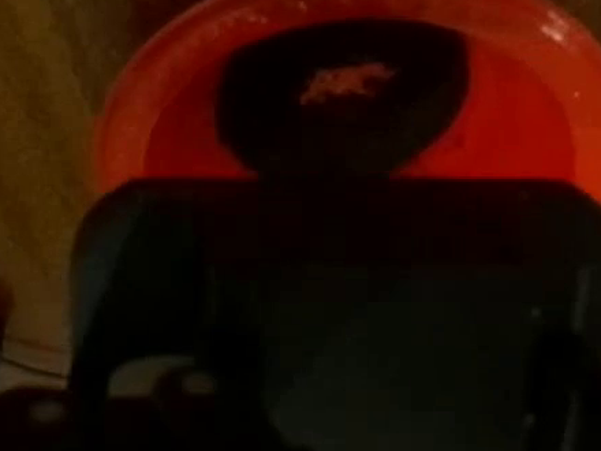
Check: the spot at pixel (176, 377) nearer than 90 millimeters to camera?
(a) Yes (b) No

(b)

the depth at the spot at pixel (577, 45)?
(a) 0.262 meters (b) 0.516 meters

(a)

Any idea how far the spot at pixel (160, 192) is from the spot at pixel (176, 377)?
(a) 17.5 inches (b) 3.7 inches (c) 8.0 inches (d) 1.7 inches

(d)

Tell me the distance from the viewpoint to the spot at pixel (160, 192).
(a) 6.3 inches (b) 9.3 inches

(a)

